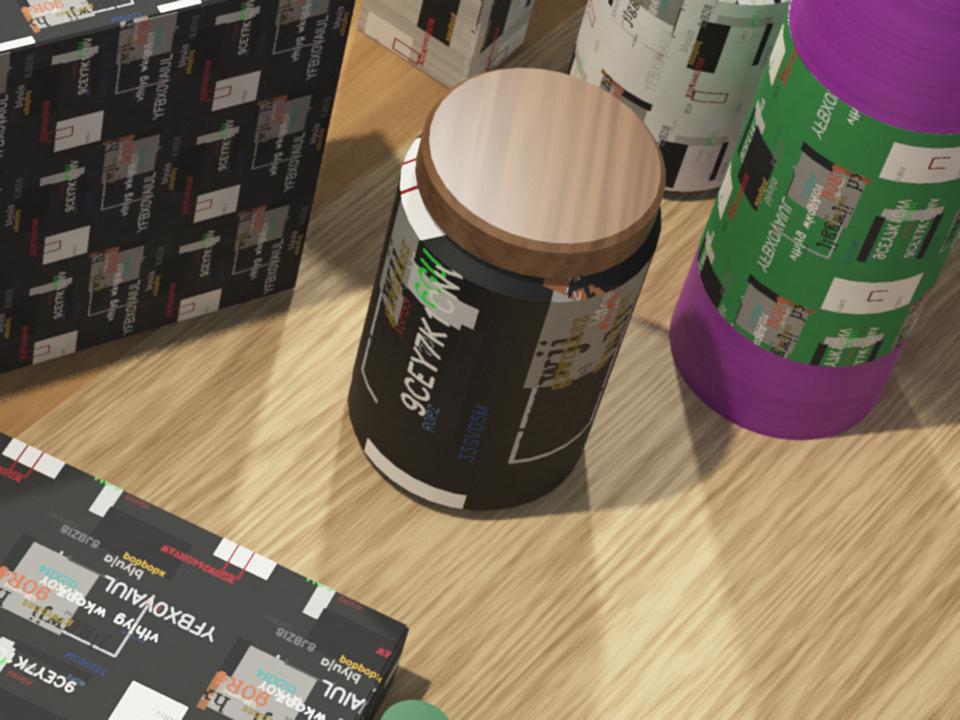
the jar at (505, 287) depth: 791 mm
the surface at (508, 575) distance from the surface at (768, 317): 117 mm
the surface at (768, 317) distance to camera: 880 mm
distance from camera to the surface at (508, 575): 865 mm
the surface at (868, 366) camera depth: 898 mm
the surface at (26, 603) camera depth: 788 mm
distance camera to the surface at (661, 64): 931 mm
